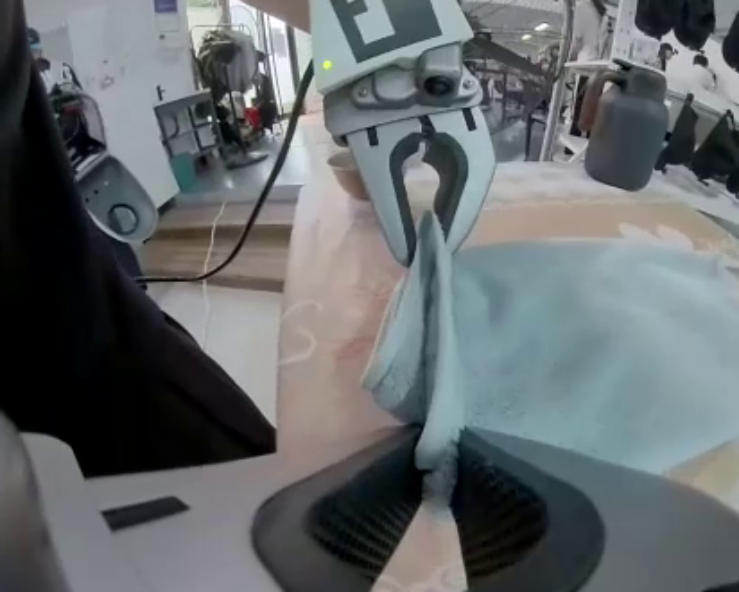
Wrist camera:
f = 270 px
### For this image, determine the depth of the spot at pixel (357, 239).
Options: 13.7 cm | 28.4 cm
28.4 cm

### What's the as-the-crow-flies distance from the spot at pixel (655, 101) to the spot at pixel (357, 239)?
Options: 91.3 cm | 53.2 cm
53.2 cm

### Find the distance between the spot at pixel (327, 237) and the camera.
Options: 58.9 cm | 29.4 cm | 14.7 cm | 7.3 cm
29.4 cm

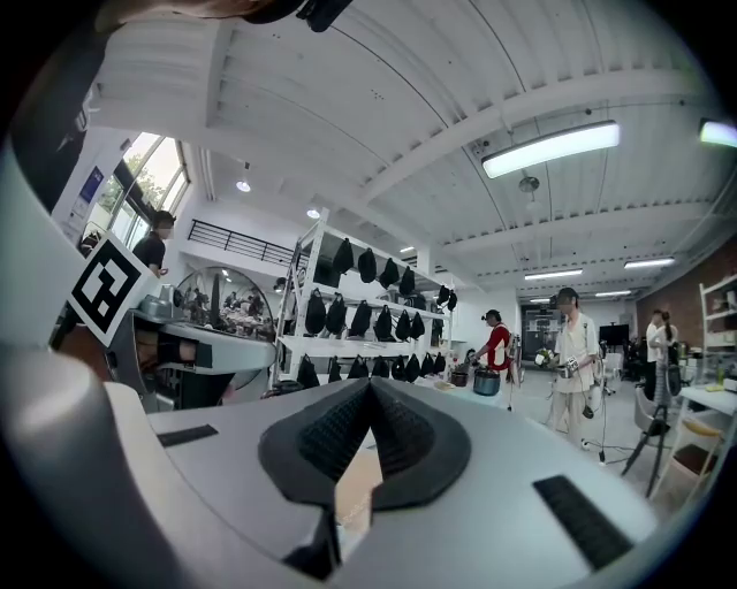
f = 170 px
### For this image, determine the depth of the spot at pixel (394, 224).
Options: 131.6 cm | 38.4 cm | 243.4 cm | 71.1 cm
243.4 cm

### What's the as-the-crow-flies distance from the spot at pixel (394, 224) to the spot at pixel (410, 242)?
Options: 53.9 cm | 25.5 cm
53.9 cm

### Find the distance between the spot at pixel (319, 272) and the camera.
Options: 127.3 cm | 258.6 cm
127.3 cm

